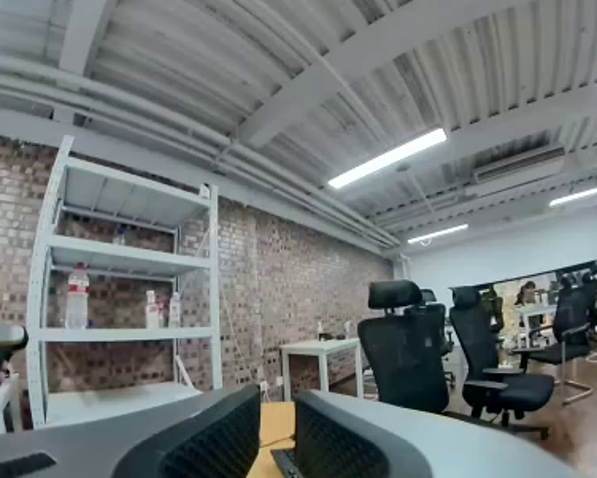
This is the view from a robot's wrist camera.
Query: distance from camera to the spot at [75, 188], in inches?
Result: 41.8 in
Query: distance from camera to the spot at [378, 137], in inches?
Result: 100.6 in
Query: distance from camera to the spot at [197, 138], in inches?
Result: 78.5 in
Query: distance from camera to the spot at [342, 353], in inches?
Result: 121.7 in
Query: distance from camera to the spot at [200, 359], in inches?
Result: 65.8 in
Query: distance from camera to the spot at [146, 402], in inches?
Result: 37.0 in
